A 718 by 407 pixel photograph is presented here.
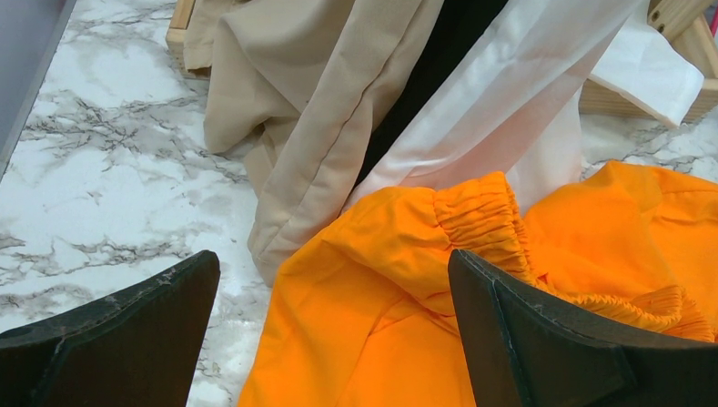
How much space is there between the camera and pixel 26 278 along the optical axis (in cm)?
32.4

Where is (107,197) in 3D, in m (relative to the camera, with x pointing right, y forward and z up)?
(-0.231, 0.357, 0.006)

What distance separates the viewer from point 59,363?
6.6 centimetres

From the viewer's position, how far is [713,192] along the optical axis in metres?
0.381

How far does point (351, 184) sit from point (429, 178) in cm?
4.9

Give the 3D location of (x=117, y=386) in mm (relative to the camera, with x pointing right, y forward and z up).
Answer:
(-52, 82, -39)

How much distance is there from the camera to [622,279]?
305 millimetres

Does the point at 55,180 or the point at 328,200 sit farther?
the point at 55,180

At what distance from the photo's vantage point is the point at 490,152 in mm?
276

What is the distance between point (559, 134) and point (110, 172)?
421mm

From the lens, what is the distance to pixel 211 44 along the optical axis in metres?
0.359

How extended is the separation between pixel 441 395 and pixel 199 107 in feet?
1.143

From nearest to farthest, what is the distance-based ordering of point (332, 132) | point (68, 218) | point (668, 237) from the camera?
point (332, 132) → point (68, 218) → point (668, 237)

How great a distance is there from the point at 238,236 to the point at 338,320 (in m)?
0.130

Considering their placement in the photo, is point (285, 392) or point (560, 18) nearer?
point (560, 18)

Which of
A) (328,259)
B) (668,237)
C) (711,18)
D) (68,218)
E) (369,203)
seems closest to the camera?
(369,203)

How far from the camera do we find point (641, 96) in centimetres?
38.4

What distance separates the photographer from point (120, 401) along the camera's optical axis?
8.3 centimetres

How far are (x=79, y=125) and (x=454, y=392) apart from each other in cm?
42.0

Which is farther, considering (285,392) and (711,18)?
(711,18)

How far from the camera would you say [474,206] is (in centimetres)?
20.8

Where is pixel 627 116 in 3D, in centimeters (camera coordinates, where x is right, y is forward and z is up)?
(30.2, 44.2, 9.8)

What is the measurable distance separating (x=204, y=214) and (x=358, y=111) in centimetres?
21.8
